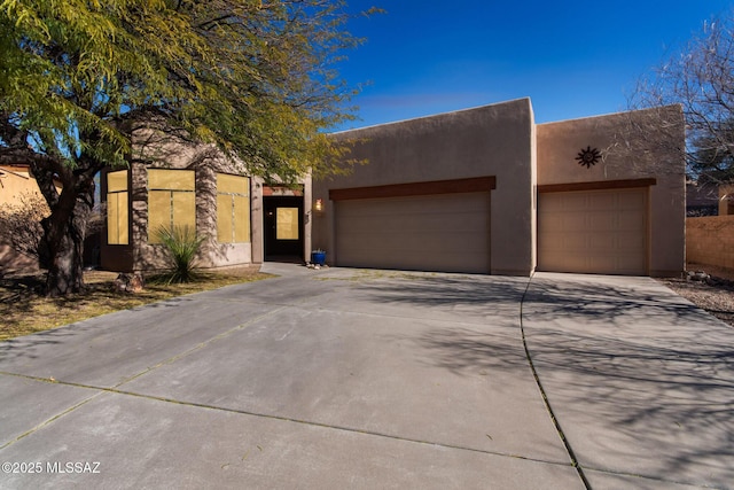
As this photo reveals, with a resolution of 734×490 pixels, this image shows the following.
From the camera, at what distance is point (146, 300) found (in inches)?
316

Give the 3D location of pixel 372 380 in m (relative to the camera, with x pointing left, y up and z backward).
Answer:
(-0.05, -1.39, -3.98)

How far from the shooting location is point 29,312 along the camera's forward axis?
6.80 metres

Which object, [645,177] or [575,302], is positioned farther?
[645,177]

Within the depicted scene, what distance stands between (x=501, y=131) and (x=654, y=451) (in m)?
11.1

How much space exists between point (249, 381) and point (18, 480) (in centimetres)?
182

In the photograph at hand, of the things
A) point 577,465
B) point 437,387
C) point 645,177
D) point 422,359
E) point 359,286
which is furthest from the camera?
point 645,177

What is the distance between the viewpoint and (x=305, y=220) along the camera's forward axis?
15695mm

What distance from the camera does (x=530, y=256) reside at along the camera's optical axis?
476 inches

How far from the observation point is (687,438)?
288cm

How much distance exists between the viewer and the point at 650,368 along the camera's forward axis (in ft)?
13.9

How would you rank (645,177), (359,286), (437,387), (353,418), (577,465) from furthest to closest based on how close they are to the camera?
(645,177) > (359,286) > (437,387) > (353,418) > (577,465)

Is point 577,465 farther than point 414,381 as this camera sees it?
No

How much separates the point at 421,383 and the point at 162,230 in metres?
10.8

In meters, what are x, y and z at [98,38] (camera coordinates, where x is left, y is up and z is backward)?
(2.83, 2.17, -4.09)

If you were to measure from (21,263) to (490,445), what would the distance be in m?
15.8

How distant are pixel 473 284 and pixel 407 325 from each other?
512cm

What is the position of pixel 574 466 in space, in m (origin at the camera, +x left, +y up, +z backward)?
(-1.36, -1.46, -2.56)

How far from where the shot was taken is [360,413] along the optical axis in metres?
3.29

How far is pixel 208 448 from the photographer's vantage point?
9.08 feet

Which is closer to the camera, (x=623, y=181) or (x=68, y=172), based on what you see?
(x=68, y=172)

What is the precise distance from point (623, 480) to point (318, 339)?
12.3 ft

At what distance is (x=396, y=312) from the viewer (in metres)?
6.95
